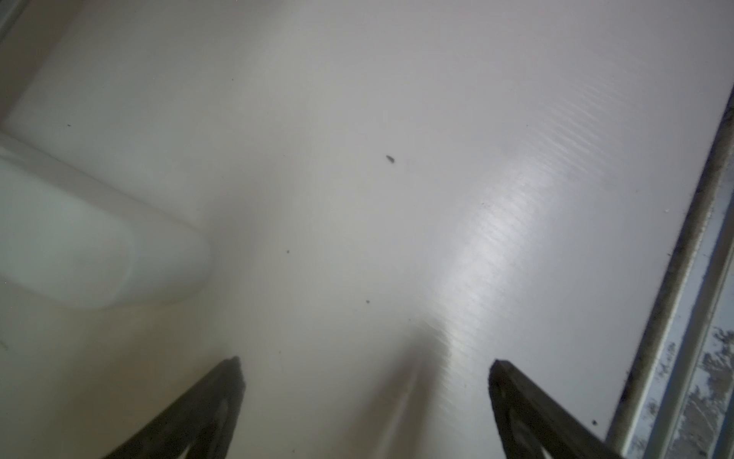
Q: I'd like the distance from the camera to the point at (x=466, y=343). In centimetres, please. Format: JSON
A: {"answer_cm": 12.5}
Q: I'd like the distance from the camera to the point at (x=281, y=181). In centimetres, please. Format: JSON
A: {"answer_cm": 13.2}
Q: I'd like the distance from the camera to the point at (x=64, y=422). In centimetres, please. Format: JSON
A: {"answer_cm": 11.4}
